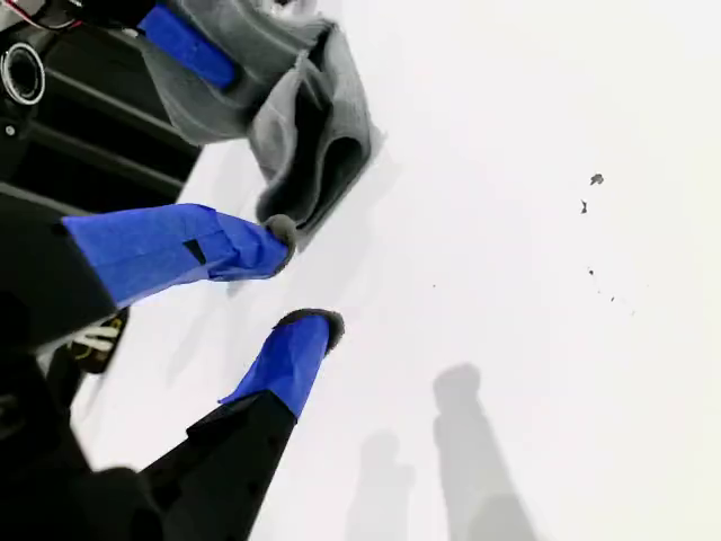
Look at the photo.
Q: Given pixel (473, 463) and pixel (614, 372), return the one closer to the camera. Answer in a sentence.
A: The closer one is pixel (614, 372).
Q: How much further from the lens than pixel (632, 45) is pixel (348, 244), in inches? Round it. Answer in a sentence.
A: Pixel (348, 244) sits 4 inches further back.
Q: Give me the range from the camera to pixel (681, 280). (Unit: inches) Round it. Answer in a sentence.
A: The camera is 5 inches from pixel (681, 280).
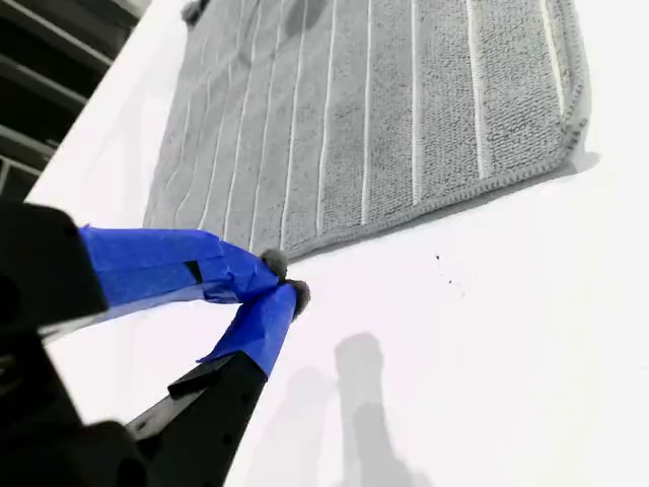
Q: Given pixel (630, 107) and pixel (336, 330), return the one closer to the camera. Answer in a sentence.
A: The closer one is pixel (630, 107).
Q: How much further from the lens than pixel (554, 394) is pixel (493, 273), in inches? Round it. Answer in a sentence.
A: Pixel (493, 273) sits 1 inch further back.
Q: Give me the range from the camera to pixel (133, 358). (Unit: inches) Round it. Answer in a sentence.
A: The camera is 12 inches from pixel (133, 358).
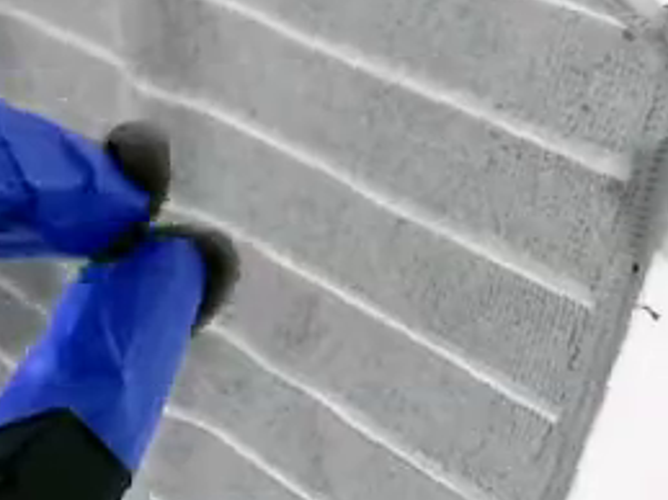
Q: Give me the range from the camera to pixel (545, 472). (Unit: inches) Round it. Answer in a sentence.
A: The camera is 9 inches from pixel (545, 472).
